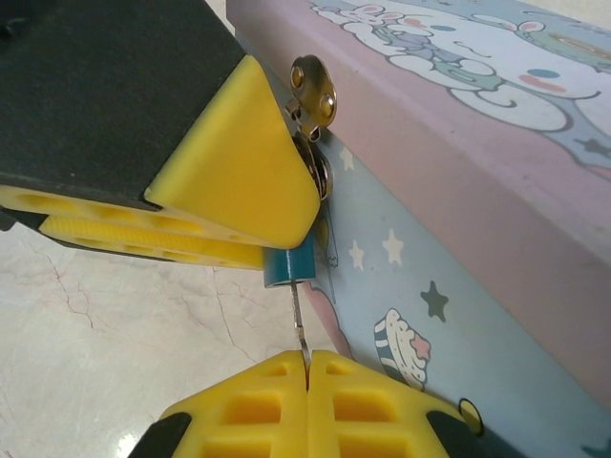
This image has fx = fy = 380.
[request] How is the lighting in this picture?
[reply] Fairly bright, with a glare spot
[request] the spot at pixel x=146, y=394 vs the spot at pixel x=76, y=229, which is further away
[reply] The spot at pixel x=146, y=394.
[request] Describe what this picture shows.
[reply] Yellow and black robot grippers are working at the metal latch of a pastel cartoon-decorated box, with one holding a small blue object and the other holding a thin metal piece that reaches up to it.
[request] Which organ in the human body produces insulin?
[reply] The pancreas
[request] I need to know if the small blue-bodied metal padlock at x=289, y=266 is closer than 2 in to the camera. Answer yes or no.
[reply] No.
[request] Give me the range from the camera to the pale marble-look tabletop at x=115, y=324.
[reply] About 8.2 in.
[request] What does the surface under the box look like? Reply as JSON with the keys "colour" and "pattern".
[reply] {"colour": "off-white", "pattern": "marble-like with thin reddish veins"}
